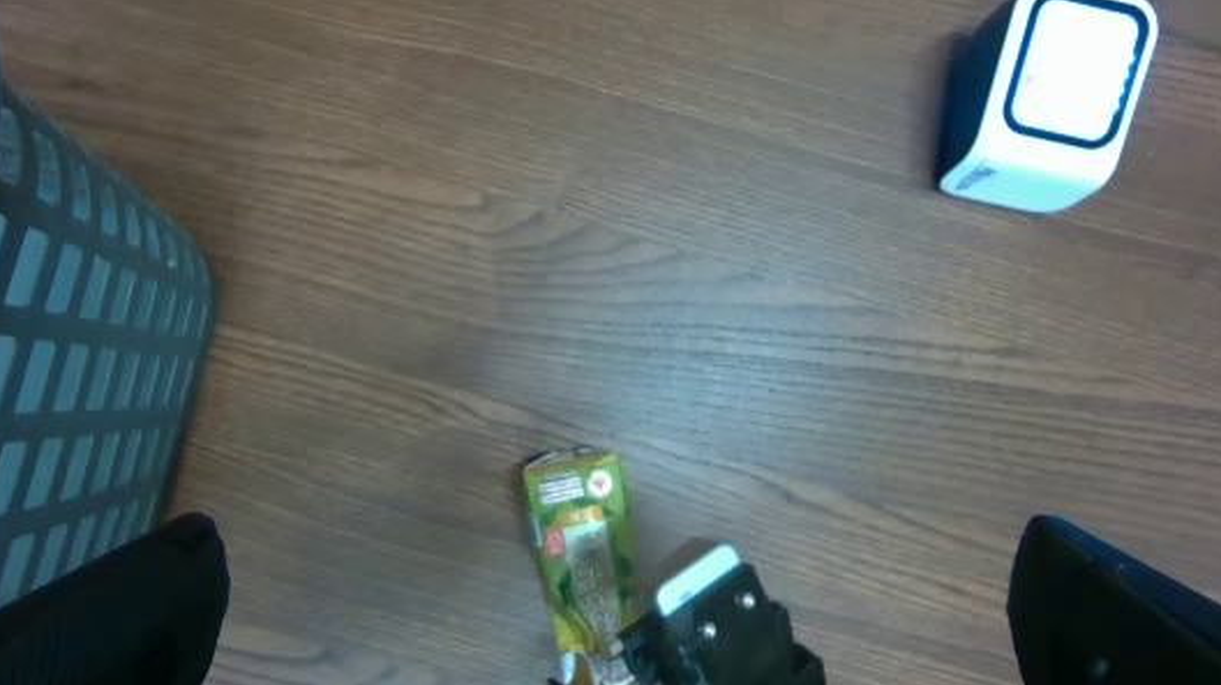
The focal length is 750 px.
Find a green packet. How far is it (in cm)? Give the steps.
Position in the image: (573, 476)
Edge pixels: (543, 584), (634, 569)
Apparent span = √((634 - 543)² + (584 - 569)²) = 92 px
Physical span ≈ 5.0 cm
Distance from the camera = focal length · physical span / apparent span = 750 · 5.0 / 92 = 40.8 cm
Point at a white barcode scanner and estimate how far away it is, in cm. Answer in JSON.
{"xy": [1055, 58], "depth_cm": 43.9}
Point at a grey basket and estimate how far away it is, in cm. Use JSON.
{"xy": [40, 300], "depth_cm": 25.3}
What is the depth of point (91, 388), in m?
0.303
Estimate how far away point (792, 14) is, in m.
0.514
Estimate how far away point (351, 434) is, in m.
0.449
